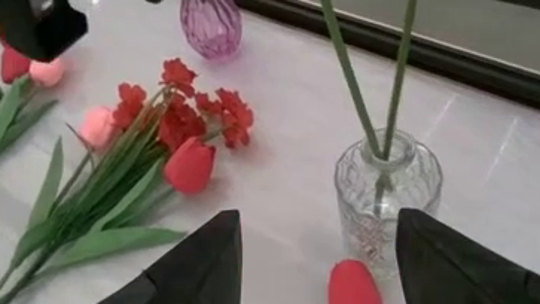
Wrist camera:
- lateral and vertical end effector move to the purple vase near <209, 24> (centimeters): left by 8, up by 1
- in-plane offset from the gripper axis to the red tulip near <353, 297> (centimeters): right by 4, down by 13
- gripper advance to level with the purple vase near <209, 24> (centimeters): 39
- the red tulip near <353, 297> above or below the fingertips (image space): below
